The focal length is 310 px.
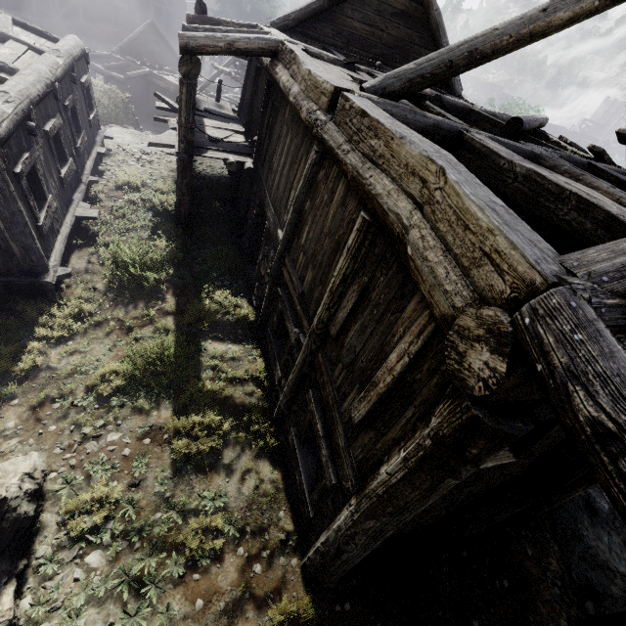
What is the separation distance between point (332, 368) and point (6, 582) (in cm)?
477

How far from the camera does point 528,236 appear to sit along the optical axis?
2246 mm

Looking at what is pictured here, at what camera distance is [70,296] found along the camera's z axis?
23.8ft

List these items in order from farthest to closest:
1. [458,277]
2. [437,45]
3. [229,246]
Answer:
[437,45] → [229,246] → [458,277]

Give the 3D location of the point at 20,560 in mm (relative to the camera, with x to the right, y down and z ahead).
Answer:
(-3857, 3265, 4121)

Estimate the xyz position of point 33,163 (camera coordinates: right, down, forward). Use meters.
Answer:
(-5.95, -3.18, 6.67)

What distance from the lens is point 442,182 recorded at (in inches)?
108

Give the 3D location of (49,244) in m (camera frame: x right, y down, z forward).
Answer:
(-6.20, -1.62, 7.36)

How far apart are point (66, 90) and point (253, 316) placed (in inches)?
339

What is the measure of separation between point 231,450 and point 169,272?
5.03 meters

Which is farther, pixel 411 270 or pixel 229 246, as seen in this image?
pixel 229 246

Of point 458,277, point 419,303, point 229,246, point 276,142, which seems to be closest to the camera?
point 458,277

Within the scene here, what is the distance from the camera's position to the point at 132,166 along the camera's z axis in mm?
12703

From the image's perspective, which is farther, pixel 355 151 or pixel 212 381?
pixel 212 381

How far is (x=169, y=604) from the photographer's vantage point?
431cm

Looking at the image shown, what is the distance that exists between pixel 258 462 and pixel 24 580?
3.40 meters

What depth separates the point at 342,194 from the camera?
4430 millimetres

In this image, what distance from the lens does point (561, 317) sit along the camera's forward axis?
1744 mm

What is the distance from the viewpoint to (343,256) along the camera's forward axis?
4055mm

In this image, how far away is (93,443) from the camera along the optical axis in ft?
17.8

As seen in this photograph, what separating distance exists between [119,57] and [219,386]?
35283mm

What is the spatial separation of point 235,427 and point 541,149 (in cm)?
850

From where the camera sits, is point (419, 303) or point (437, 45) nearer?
point (419, 303)
